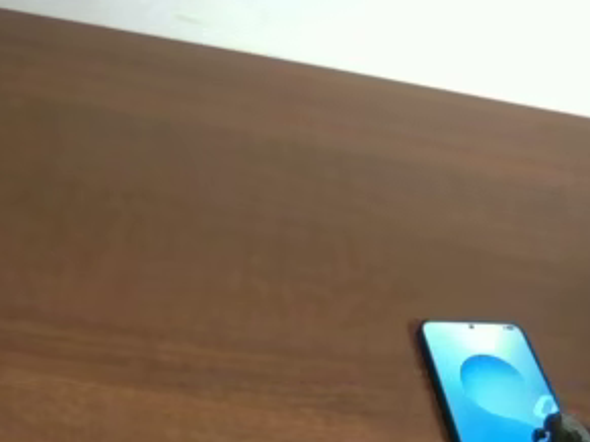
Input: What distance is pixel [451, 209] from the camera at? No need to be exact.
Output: about 56 cm
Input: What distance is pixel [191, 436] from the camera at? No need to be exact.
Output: about 35 cm
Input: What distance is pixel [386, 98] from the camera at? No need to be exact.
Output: about 68 cm
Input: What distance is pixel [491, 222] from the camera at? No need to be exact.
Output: about 56 cm
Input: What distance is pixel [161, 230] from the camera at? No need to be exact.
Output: about 46 cm
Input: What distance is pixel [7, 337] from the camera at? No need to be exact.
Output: about 37 cm
